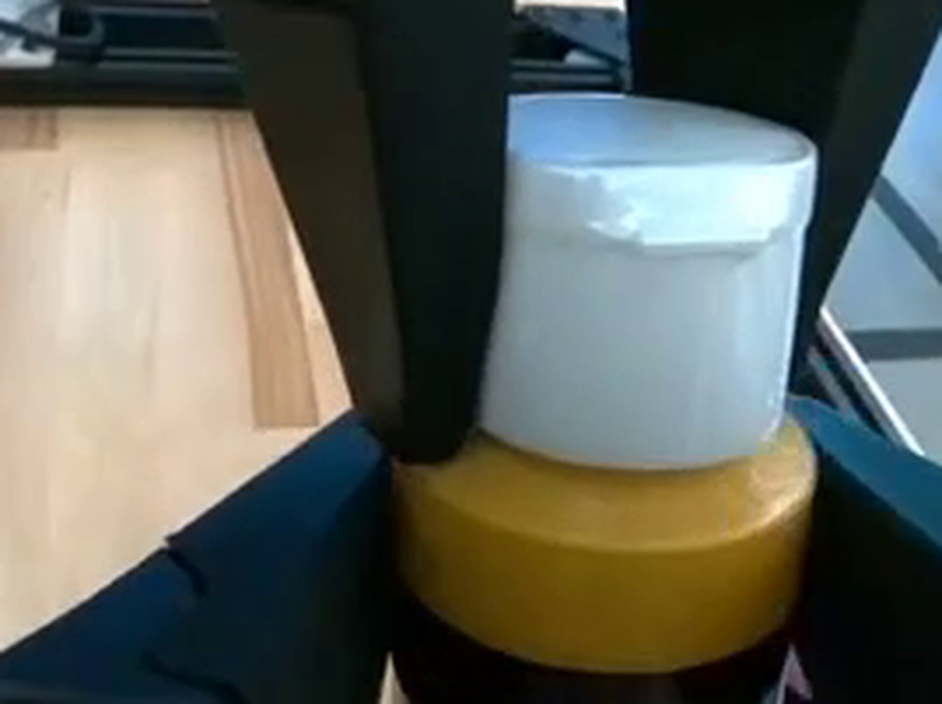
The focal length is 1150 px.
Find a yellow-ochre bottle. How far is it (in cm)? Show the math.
Location: (600, 537)
Edge pixels: (400, 496), (810, 505)
Size in pixels = sqrt((810 - 400)^2 + (505 - 496)^2) = 410 px
Real size ≈ 3.1 cm
Distance = focal length * real size / size in pixels = 1150 * 3.1 / 410 = 8.7 cm
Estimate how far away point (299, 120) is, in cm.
7.7
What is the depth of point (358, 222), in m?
0.076
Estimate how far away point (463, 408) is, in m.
0.083
